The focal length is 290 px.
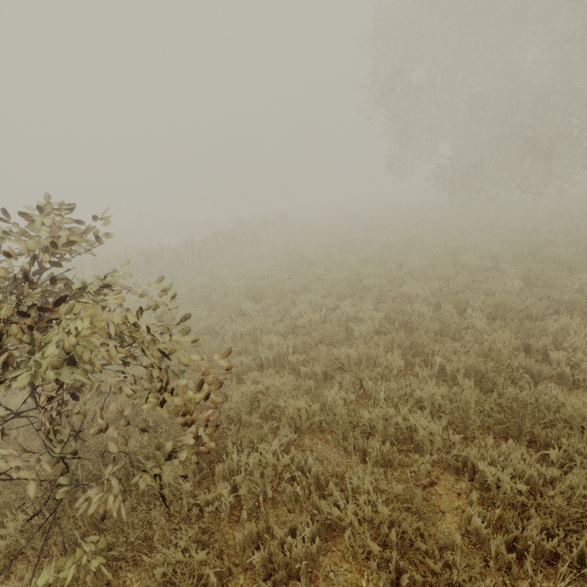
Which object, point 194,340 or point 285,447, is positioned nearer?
point 194,340

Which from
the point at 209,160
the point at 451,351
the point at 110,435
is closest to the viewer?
the point at 110,435

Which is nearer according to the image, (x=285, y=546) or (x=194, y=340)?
(x=285, y=546)

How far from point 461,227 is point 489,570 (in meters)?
16.6

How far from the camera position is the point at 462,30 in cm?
1952

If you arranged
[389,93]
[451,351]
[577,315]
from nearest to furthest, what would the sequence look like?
[451,351]
[577,315]
[389,93]

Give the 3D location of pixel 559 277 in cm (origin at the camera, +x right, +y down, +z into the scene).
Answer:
(670, -41, 741)

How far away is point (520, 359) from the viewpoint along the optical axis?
187 inches

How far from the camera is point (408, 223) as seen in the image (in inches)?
801

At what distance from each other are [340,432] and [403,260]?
929 cm

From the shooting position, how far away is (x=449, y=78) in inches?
862

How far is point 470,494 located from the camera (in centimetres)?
313

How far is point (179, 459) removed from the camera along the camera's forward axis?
3512 mm

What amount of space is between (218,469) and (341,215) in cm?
3176

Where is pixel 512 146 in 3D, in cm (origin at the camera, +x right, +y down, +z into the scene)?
(1438, -968, 1930)

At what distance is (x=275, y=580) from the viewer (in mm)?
2682

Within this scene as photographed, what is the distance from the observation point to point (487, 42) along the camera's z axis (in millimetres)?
19562

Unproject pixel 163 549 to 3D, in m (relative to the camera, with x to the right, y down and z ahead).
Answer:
(-1.18, 2.33, 2.67)

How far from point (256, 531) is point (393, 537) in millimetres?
1366

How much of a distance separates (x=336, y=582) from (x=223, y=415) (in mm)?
2559

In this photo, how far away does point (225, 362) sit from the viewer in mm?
3900

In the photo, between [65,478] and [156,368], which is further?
[65,478]
